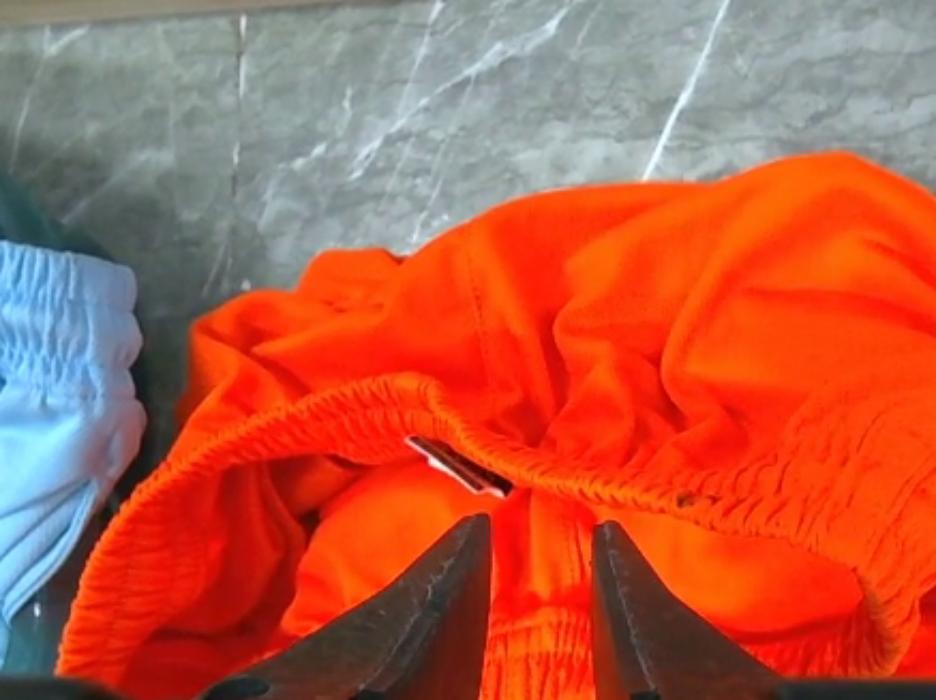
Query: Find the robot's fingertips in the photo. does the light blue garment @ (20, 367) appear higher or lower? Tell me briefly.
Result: In the photo, the light blue garment @ (20, 367) appears higher than the robot's fingertips.
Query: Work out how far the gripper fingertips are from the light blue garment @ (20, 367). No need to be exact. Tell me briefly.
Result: Close to 210 mm.
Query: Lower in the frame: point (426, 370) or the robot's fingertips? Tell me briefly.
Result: In the frame, the robot's fingertips appear lower than point (426, 370).
